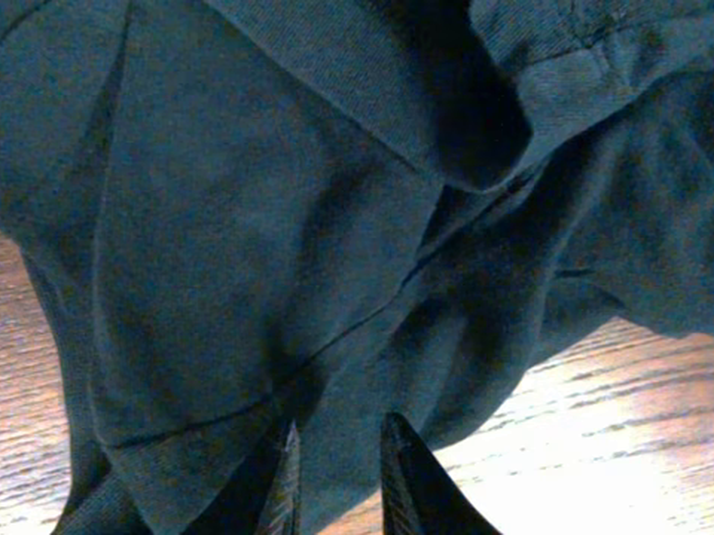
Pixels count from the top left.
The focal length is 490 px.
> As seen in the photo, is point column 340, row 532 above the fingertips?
No.
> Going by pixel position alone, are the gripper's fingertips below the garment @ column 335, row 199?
Yes.
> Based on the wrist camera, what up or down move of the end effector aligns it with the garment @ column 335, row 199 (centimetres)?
In the wrist camera image, the vertical offset of the garment from the gripper's pointing line is 3.4 centimeters up.
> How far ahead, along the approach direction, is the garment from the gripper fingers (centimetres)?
To be level with the garment, the gripper must still advance 4.6 centimeters.
